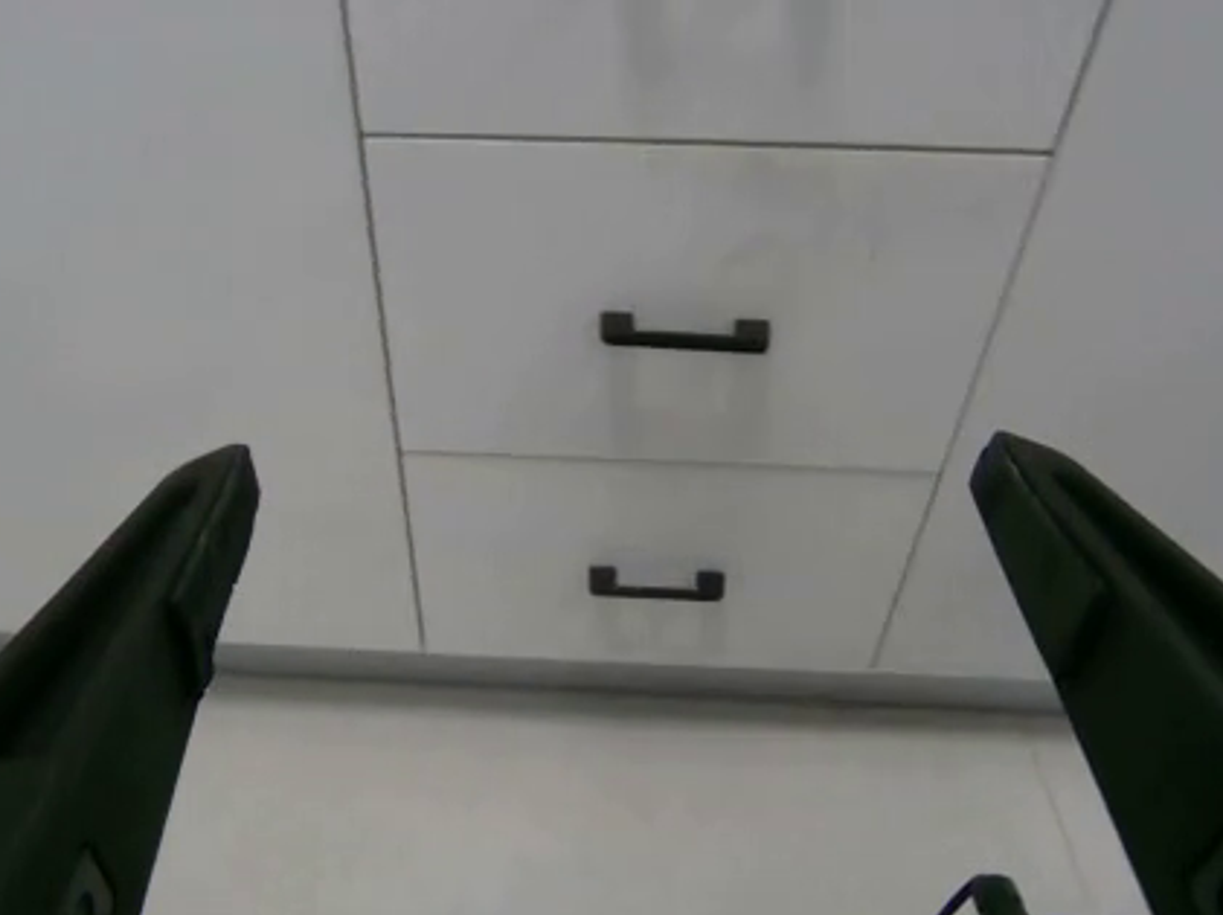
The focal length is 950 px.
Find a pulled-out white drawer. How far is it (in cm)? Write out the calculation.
Location: (785, 68)
Opposite edges: (358, 72), (1076, 72)
Size in pixels = 1076 − 358 = 718 px
Actual size ≈ 37.0 cm
Distance from the camera = focal length × actual size / size in pixels = 950 × 37.0 / 718 = 49.0 cm
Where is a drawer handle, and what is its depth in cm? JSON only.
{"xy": [748, 341], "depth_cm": 56.7}
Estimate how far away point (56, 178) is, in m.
0.537
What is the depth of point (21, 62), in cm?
49.8
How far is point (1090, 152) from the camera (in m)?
0.504
